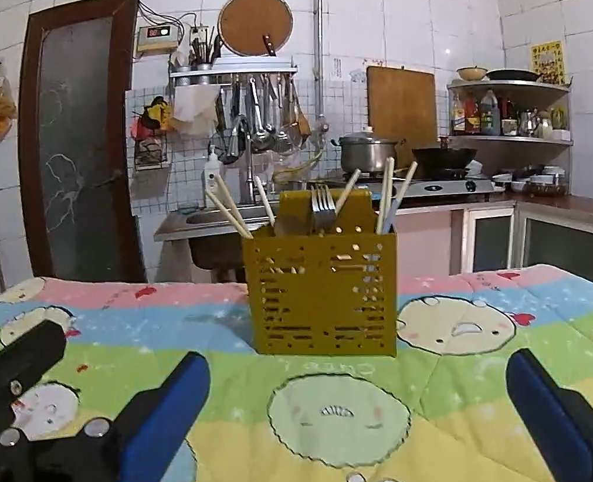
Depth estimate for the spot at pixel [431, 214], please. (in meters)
1.402m
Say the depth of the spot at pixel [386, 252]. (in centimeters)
33.2cm
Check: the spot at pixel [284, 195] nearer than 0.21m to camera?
no
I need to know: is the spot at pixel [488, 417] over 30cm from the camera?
no
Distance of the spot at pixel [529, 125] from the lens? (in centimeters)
158.3cm
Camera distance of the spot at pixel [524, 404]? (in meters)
0.083m
